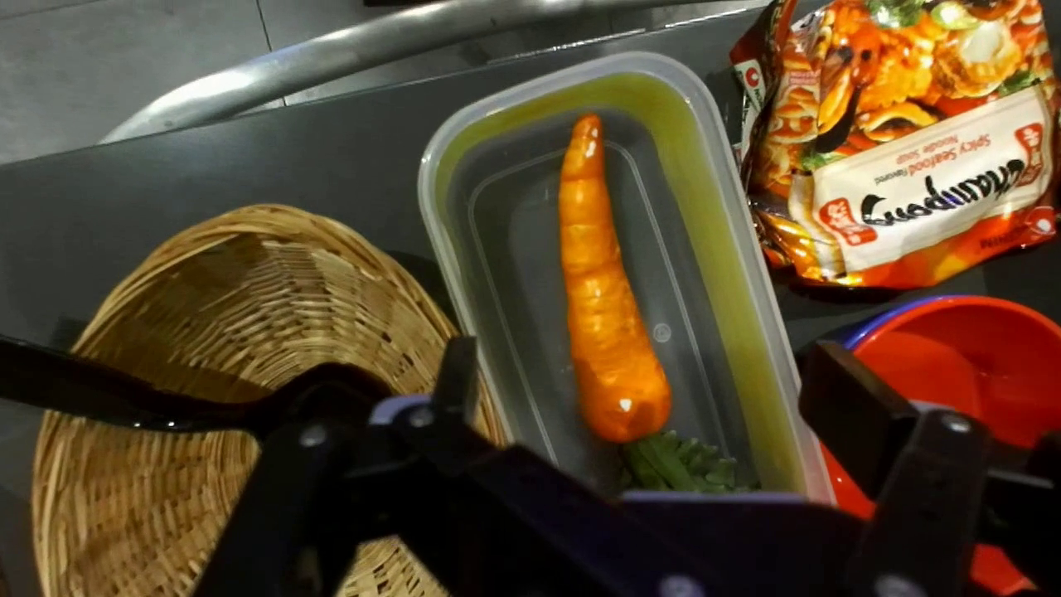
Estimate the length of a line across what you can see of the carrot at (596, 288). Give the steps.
Actual span ≈ 12.1 cm
Endpoints: (563, 162), (636, 440)
Span in the image = √((636 − 563)² + (440 − 162)²) = 287 px
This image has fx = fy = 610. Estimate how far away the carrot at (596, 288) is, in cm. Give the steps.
Depth = focal length × actual span ÷ span in the image = 610 × 12.1 ÷ 287 = 25.7 cm
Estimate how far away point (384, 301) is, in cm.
23.5
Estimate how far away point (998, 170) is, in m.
0.260
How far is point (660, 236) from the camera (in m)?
0.288
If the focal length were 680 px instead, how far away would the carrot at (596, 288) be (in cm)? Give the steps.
Depth = focal length × actual span ÷ span in the image = 680 × 12.1 ÷ 287 = 28.7 cm
